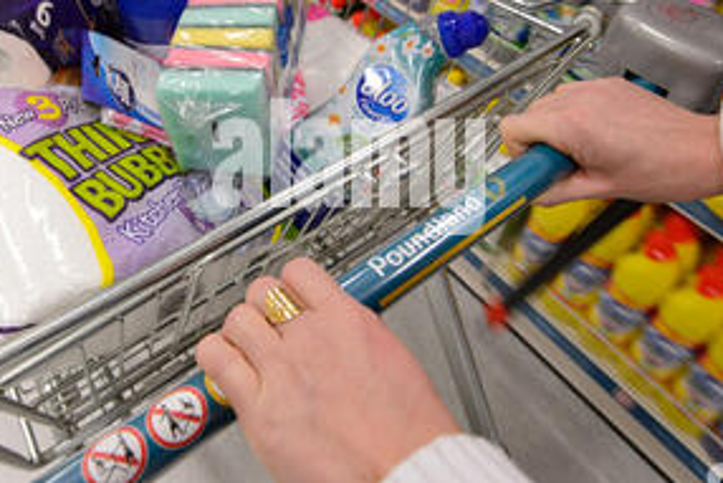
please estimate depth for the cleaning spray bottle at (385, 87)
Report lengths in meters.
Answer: 0.649 meters.
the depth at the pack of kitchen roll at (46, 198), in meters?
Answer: 0.571 meters.
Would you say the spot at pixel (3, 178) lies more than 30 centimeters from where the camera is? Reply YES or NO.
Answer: YES.
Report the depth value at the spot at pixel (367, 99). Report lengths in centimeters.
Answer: 65.6 centimeters.
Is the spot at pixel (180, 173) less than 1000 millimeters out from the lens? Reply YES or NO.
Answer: YES.
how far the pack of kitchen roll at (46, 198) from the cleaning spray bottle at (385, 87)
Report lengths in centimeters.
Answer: 30.6 centimeters.
